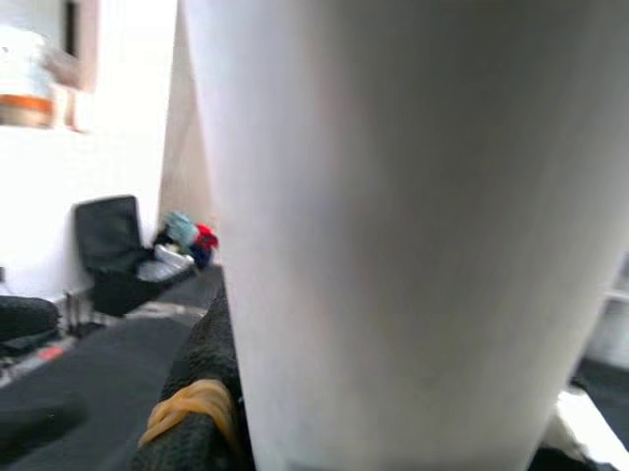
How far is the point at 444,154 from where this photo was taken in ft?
0.131

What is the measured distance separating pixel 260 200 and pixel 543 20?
0.102 ft

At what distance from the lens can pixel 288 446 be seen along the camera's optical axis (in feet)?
0.198

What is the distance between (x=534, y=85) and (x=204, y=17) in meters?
0.030

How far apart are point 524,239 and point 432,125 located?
0.59 inches

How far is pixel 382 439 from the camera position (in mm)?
54

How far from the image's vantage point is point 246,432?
67 mm

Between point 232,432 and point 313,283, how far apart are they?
36 mm

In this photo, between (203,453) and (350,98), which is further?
(203,453)

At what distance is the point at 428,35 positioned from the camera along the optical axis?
3.6 cm

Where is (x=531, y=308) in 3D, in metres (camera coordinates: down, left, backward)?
(0.009, -0.024, -0.045)

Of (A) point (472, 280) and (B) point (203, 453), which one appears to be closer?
(A) point (472, 280)

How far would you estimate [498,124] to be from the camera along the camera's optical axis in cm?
3.8

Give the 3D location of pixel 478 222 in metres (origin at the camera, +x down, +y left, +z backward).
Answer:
(-0.001, -0.017, -0.042)

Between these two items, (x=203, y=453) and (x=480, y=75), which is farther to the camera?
(x=203, y=453)

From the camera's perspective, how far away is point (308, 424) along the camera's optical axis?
5.5cm

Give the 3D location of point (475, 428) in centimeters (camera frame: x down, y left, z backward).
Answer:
(2.7, -2.1, -5.4)

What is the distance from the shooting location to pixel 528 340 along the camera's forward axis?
0.156ft

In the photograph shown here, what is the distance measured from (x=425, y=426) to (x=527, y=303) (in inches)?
0.85

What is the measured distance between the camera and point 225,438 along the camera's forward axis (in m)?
0.065
